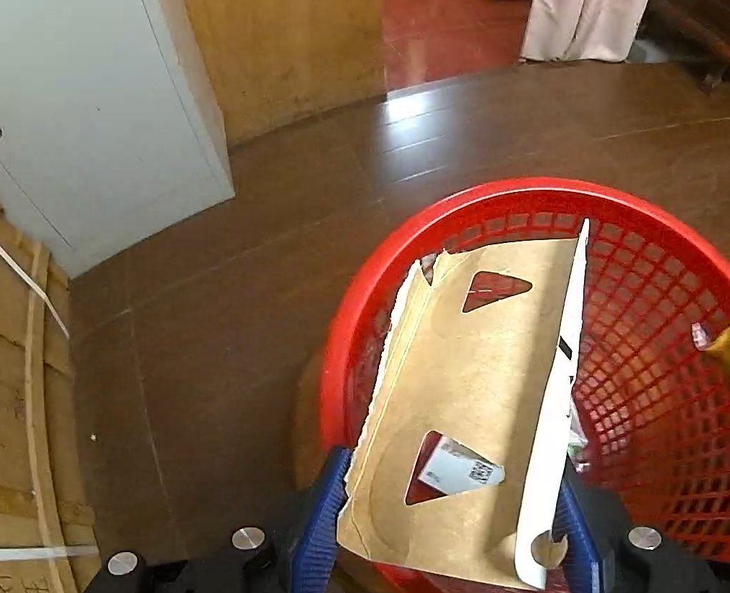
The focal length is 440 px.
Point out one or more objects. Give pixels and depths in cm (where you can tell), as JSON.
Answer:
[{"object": "red basket", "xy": [663, 327], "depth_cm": 19.9}, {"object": "dark wooden floor", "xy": [275, 226], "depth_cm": 94.1}, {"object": "white cabinet", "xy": [52, 83]}]

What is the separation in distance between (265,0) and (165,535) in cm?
120.3

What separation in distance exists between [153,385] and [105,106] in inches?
20.84

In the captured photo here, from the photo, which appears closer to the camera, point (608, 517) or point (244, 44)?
point (608, 517)

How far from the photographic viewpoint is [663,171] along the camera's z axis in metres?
0.961

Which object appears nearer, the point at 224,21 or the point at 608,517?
the point at 608,517

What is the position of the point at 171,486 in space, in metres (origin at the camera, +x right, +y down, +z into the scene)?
(-0.347, 0.310, 0.663)

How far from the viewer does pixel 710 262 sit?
165 mm

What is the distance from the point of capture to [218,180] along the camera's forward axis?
95.4 cm

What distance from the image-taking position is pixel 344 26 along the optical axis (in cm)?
109.3

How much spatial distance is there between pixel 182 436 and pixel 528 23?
1650mm

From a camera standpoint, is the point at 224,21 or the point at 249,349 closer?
the point at 249,349

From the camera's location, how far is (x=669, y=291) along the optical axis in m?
0.185

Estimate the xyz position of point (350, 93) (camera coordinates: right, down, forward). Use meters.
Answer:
(-0.066, -0.638, 1.292)

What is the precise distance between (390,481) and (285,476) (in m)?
0.617

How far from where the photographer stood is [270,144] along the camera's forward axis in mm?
1124

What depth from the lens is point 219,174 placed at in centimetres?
93.9

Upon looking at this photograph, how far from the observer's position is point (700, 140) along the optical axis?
1.022 metres
